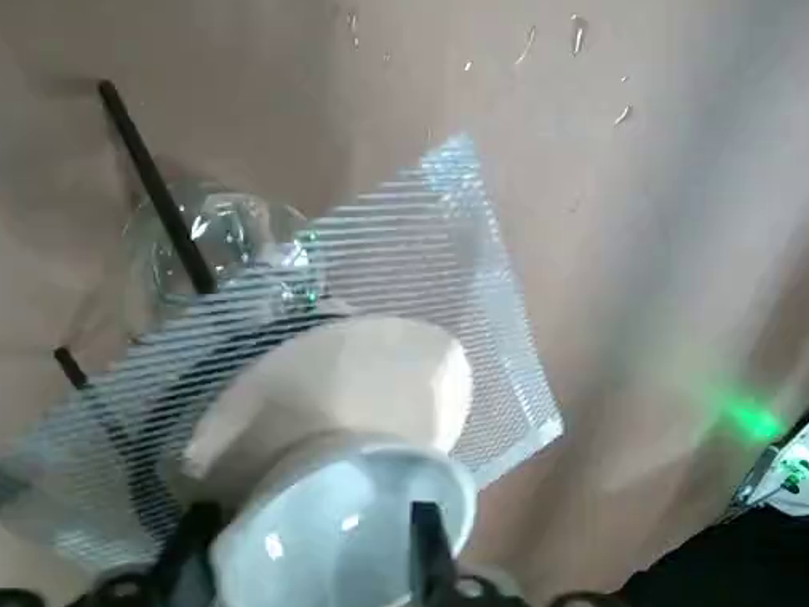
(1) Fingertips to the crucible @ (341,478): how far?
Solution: roughly 0.019 m
